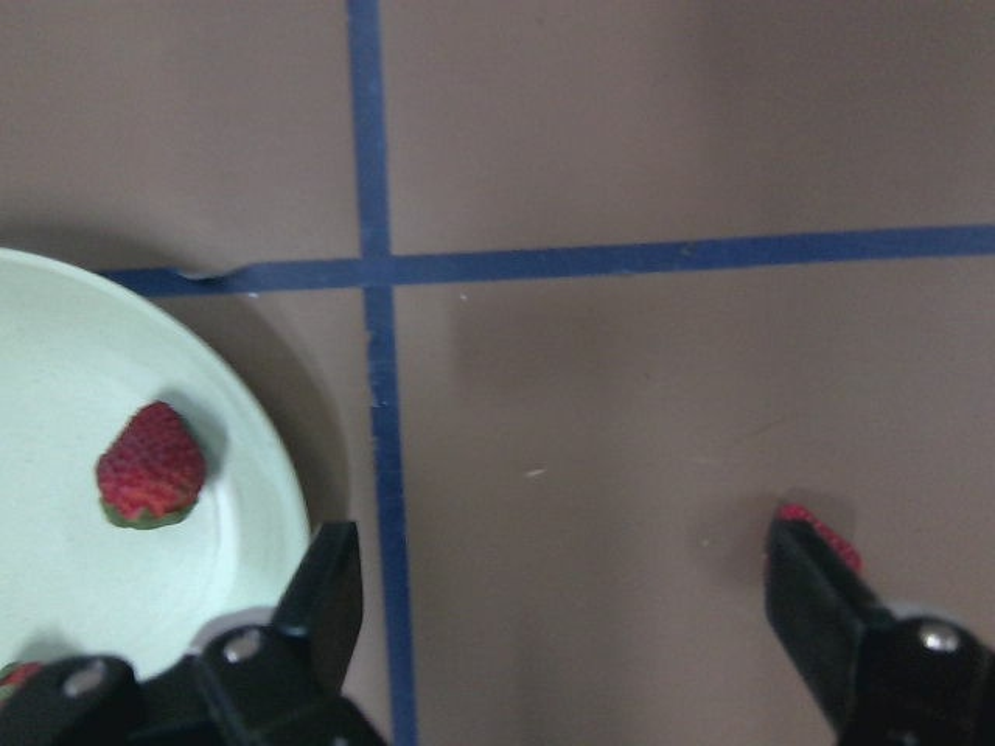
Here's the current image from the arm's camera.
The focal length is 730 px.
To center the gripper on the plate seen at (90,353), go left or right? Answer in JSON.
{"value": "left"}
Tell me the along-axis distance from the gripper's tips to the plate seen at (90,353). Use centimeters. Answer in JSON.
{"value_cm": 7.7}
